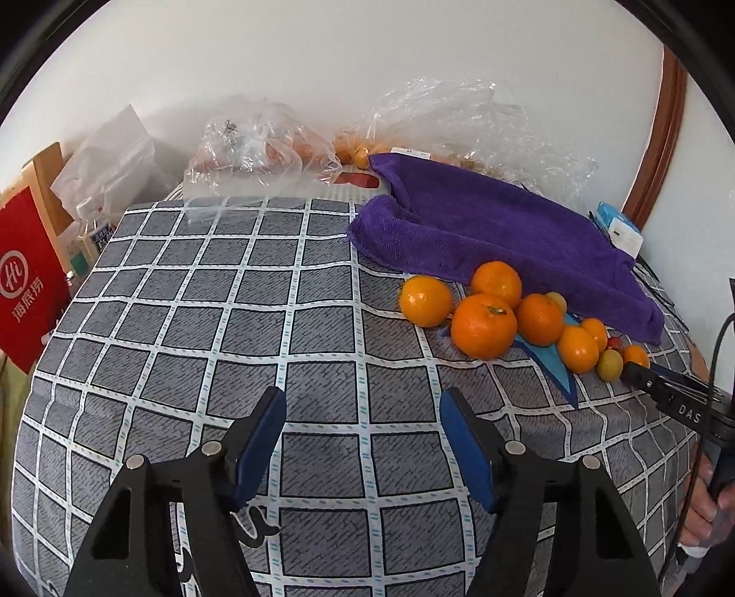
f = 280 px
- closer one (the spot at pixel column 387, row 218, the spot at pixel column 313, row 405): the spot at pixel column 313, row 405
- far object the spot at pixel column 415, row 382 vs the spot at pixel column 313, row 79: the spot at pixel column 313, row 79
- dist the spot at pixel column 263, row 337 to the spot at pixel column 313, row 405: 5.3 cm
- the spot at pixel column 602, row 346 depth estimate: 16.5 cm
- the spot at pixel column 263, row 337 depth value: 15.9 cm
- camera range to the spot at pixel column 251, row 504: 9.5 cm
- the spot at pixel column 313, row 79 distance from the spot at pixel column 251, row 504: 52.6 cm
